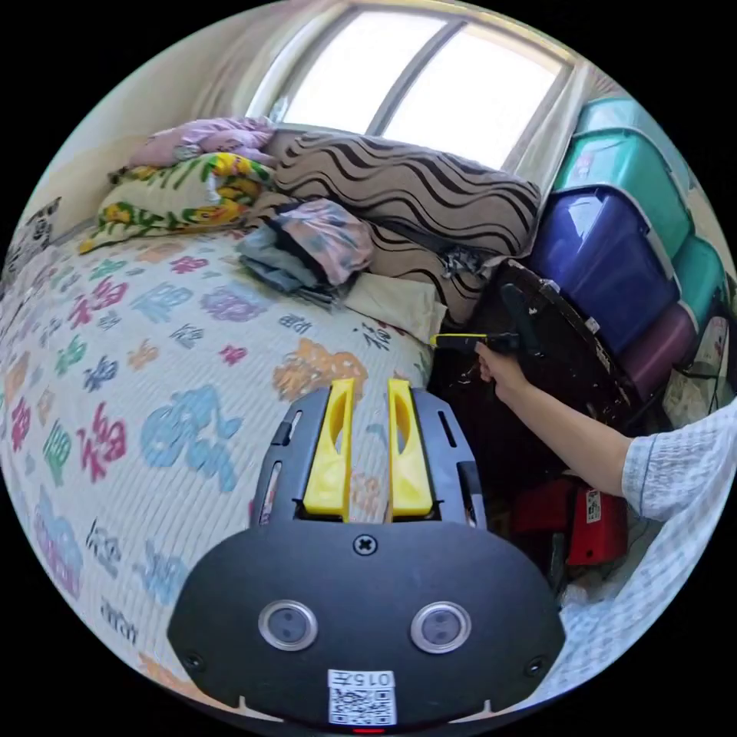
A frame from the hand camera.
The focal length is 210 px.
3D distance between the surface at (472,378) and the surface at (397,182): 0.828 metres
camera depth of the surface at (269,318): 0.533 metres
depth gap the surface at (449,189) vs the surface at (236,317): 0.137 metres
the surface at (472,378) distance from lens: 0.680 metres
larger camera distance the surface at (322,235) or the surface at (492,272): the surface at (492,272)
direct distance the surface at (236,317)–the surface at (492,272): 0.912 metres
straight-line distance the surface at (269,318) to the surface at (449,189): 0.820 metres
